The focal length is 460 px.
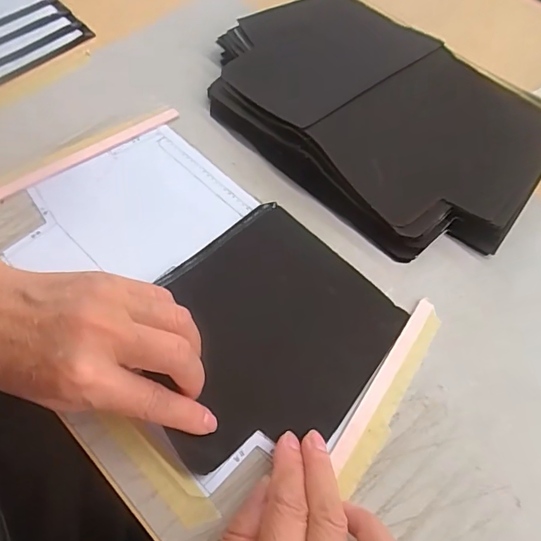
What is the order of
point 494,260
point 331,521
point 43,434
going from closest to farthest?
1. point 331,521
2. point 494,260
3. point 43,434

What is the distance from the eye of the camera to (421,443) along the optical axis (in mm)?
284

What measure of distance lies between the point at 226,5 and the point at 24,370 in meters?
0.376

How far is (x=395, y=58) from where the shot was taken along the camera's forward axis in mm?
389

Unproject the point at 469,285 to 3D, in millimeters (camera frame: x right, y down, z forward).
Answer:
(143, 11, 337)

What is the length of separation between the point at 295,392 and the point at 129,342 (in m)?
0.114

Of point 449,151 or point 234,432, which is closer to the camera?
point 234,432

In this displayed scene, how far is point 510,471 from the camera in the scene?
0.282 meters

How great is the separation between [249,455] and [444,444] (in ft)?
0.392

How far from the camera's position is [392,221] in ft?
1.103

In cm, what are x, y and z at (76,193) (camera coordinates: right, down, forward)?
(-15.1, -6.0, 34.9)

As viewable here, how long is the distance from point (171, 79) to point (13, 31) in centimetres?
16.1

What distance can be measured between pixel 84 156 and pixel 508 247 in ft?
1.108

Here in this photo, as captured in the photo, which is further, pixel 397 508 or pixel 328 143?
pixel 328 143

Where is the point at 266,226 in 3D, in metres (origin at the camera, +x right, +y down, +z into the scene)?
(-0.003, -0.033, 0.343)

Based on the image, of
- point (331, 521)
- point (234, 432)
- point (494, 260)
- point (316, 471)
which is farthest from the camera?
point (494, 260)

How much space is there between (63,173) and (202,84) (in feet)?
0.476

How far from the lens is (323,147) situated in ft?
1.141

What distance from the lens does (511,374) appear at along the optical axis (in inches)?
12.31

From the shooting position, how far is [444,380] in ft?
1.001

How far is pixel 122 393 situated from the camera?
0.754 feet

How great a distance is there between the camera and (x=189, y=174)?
0.362 m

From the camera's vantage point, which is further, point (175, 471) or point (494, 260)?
point (494, 260)
